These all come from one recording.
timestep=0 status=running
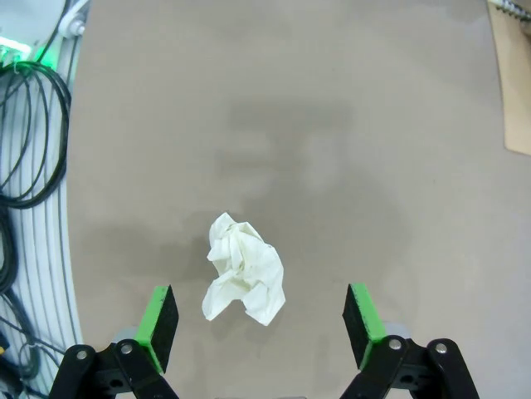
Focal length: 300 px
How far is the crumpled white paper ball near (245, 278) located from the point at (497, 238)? 0.202 meters.
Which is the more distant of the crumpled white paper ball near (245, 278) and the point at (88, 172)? The point at (88, 172).
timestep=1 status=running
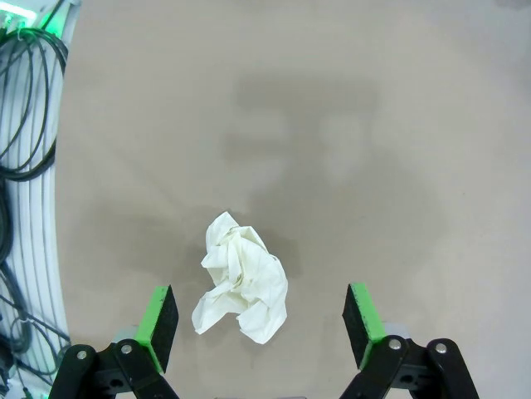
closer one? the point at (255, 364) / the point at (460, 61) The point at (460, 61).
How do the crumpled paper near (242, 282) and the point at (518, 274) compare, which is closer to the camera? The crumpled paper near (242, 282).
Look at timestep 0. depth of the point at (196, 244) 0.201 meters.
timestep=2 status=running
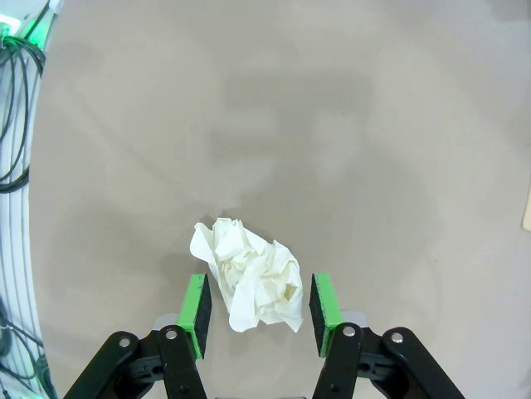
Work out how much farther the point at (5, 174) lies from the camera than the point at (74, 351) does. 0.117 meters.
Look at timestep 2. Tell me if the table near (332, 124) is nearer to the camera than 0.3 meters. Yes.
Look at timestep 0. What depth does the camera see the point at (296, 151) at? 0.192 meters.
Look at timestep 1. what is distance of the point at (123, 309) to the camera 0.191 meters.
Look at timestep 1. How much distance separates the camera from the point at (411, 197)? 0.163 meters.
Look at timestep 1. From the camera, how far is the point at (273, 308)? 0.143 meters.
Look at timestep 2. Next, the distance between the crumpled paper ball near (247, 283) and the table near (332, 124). 0.092 meters.
